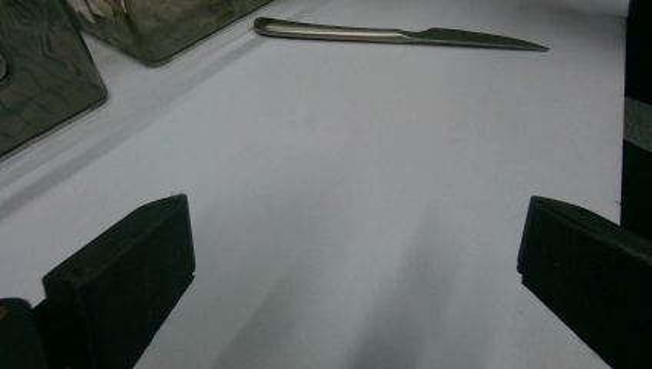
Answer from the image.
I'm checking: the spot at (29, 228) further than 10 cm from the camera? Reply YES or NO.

YES.

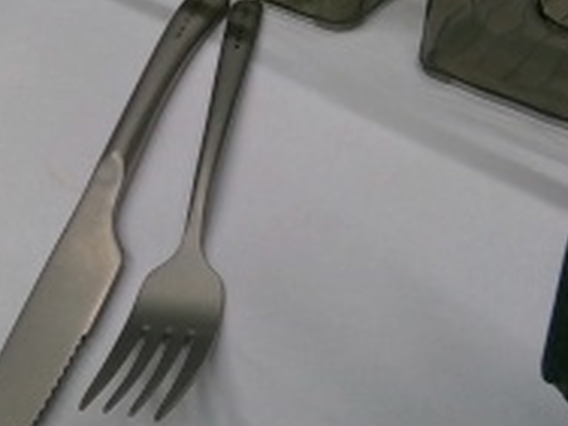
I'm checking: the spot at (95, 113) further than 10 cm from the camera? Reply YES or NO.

YES.

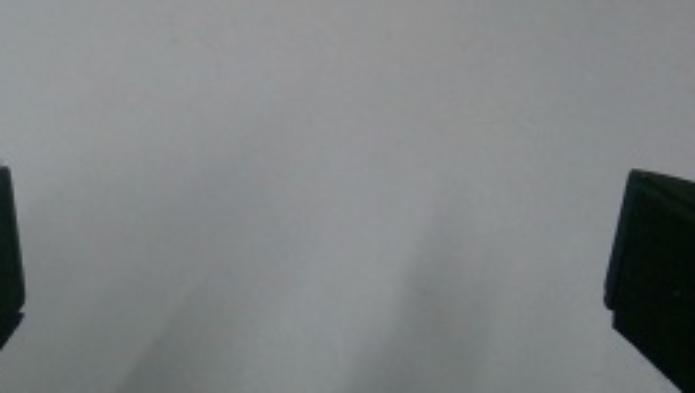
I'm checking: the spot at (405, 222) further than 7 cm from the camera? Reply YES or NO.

YES.

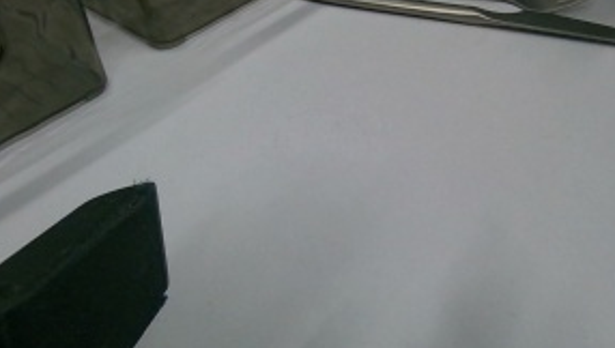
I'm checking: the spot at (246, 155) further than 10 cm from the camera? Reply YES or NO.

YES.

